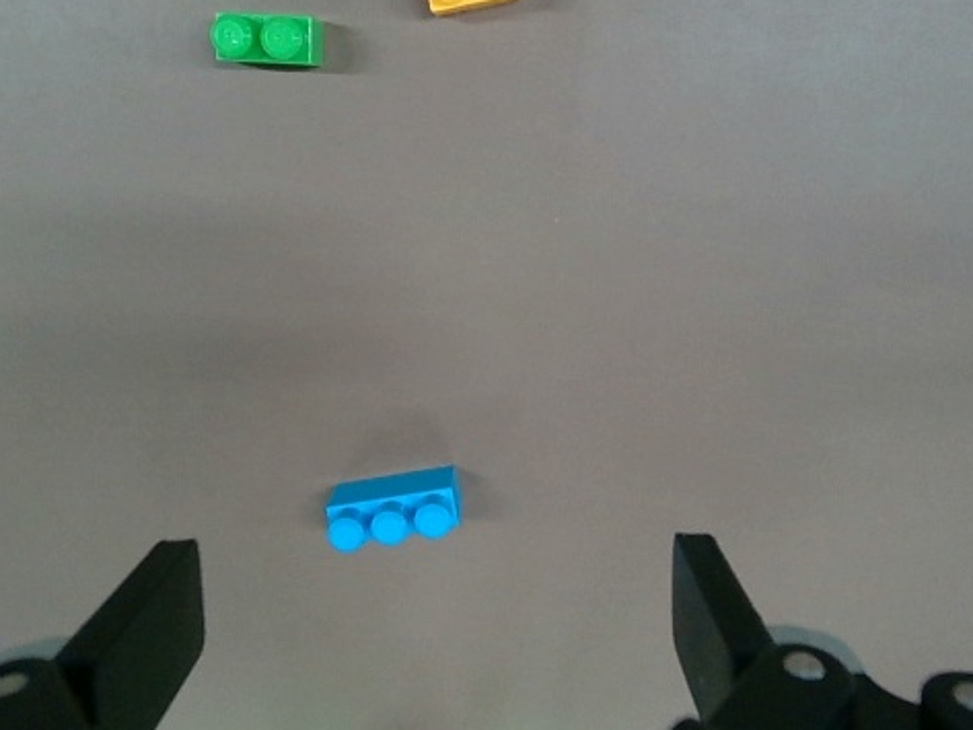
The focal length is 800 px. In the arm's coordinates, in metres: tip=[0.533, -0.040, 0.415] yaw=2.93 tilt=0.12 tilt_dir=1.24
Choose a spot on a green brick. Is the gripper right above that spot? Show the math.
Green brick: at (254, 40)
Where the gripper would land: (485, 215)
Gap right in the image ≈ -0.149 m
Gap up in the image ≈ 0.126 m
Image right, in the arm's axes = (cos(yaw), sin(yaw)) = (cos(2.93), sin(2.93)) = (-0.978, 0.210)
Image up, in the arm's axes = (-sin(yaw), cos(yaw)) = (-0.210, -0.978)
Move = gap right · image right + gap up · image up = -0.149 · (-0.978, 0.210) + 0.126 · (-0.210, -0.978) = (0.119, -0.155) m
New position = tip + move = (0.533, -0.040) + (0.119, -0.155) = (0.652, -0.195) m
Distance to move = √(0.119² + (-0.155)²) = 0.195 m
Lined up (within 0.02 m)? 0.195 ≥ 0.02, so no
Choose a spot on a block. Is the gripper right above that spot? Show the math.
Block: at (383, 508)
Where the gripper would land: (485, 215)
Gap right in the image ≈ -0.079 m
Gap up in the image ≈ -0.210 m
Image right, in the arm's axes = (cos(yaw), sin(yaw)) = (cos(2.93), sin(2.93)) = (-0.978, 0.210)
Image up, in the arm's axes = (-sin(yaw), cos(yaw)) = (-0.210, -0.978)
Move = gap right · image right + gap up · image up = -0.079 · (-0.978, 0.210) + (-0.210) · (-0.210, -0.978) = (0.121, 0.189) m
New position = tip + move = (0.533, -0.040) + (0.121, 0.189) = (0.654, 0.149) m
Distance to move = √(0.121² + 0.189²) = 0.224 m
Lined up (within 0.02 m)? 0.224 ≥ 0.02, so no
